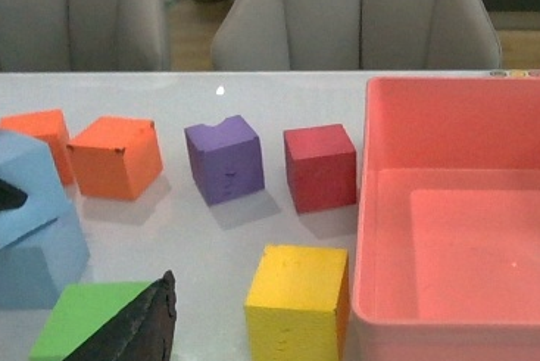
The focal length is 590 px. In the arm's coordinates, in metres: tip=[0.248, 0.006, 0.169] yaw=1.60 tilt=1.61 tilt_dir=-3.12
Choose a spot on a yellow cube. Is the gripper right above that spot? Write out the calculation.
Yellow cube: at (299, 308)
Spot straight below the gripper: below the picture
Gap right in the picture ≈ -0.043 m
Gap up in the picture ≈ 0.204 m
Picture right, in the arm's axes = (cos(yaw), sin(yaw)) = (cos(1.60), sin(1.60)) = (-0.029, 1.000)
Picture up, in the arm's axes = (-sin(yaw), cos(yaw)) = (-1.000, -0.029)
Move = gap right * picture right + gap up * picture up = -0.043 * (-0.029, 1.000) + 0.204 * (-1.000, -0.029) = (-0.203, -0.049) m
New position = tip + move = (0.248, 0.006) + (-0.203, -0.049) = (0.045, -0.043) m
Distance to move = sqrt((-0.203)^2 + (-0.049)^2) = 0.209 m
Lined up (within 0.02 m)? 0.209 >= 0.02, so no
